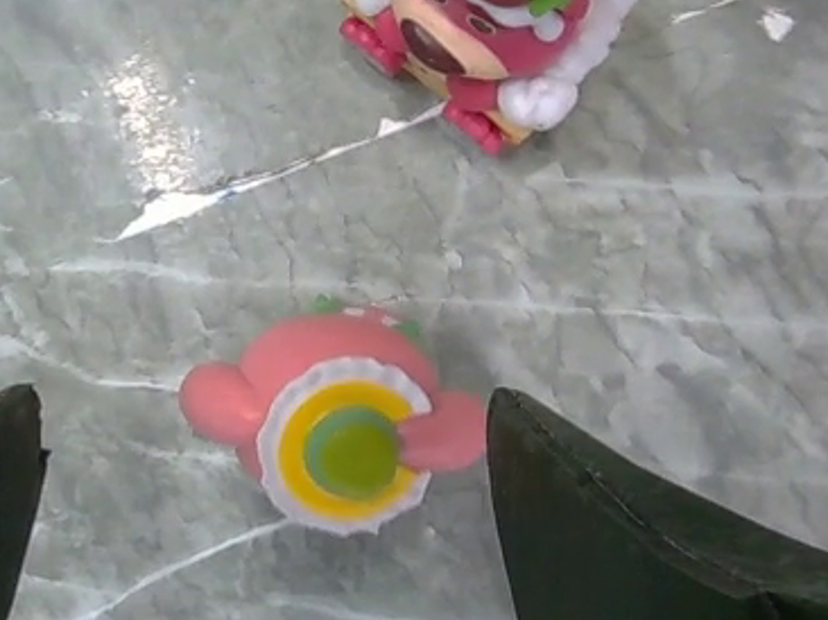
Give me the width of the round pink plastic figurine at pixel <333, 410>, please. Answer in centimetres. 4.3 centimetres
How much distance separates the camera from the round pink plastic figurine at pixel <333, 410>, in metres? 0.154 metres
